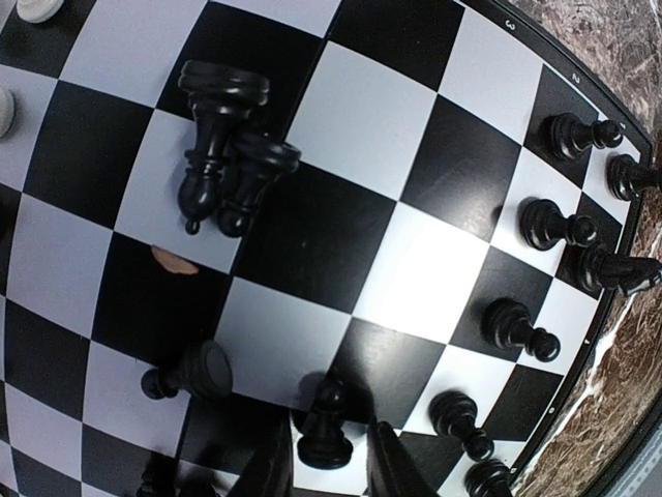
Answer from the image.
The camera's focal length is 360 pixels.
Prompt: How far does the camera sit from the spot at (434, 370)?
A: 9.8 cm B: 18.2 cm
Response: A

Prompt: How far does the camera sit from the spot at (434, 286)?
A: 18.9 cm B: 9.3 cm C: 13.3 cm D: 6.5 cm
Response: B

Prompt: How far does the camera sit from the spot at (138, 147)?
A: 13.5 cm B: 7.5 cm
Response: B

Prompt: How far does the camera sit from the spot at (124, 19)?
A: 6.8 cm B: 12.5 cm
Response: A

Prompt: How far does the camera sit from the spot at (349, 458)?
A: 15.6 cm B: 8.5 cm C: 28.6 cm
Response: B

